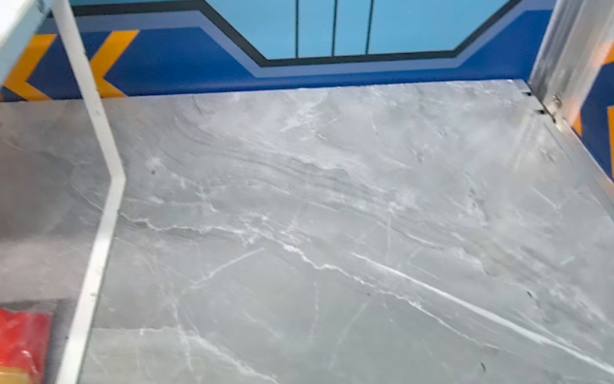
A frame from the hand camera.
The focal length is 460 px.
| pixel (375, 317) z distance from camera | 30 centimetres |
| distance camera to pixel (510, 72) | 51 centimetres |
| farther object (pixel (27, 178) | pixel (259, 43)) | pixel (259, 43) |
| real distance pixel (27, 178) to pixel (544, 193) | 42 centimetres |
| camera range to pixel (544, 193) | 38 centimetres |
